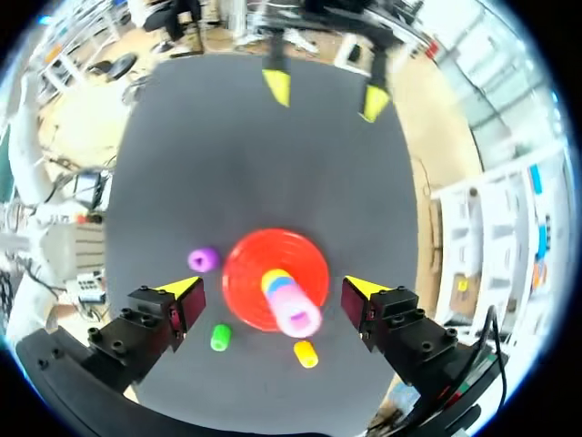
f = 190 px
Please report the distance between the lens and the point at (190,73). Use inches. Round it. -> The camera is 13 in from the point at (190,73).
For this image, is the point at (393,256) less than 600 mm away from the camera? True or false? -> True
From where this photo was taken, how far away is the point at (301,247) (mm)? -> 294 mm.
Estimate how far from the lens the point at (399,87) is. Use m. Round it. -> Roughly 1.33 m from the viewpoint.
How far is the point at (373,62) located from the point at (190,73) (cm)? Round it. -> Best guess: 41 cm.
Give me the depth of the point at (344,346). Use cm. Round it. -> Around 30 cm.
